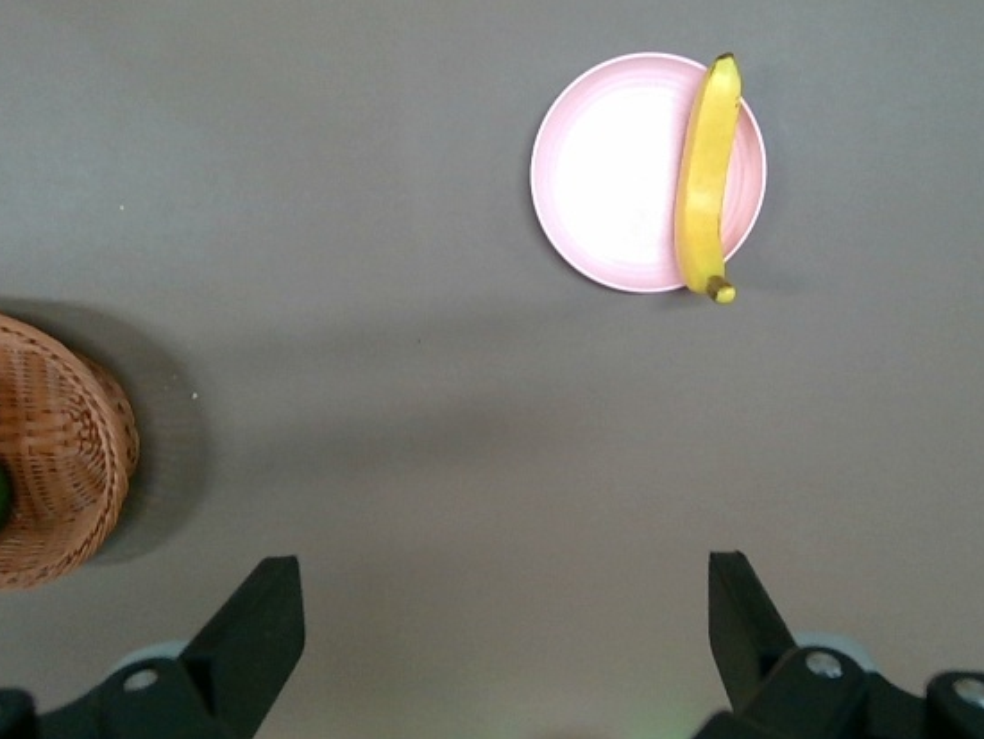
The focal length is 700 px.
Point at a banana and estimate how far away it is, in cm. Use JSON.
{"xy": [712, 124], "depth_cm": 54.4}
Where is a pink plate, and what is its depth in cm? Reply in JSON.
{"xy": [609, 142], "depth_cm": 58.9}
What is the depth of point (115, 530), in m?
0.65
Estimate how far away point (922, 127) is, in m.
0.59
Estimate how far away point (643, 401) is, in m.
0.63
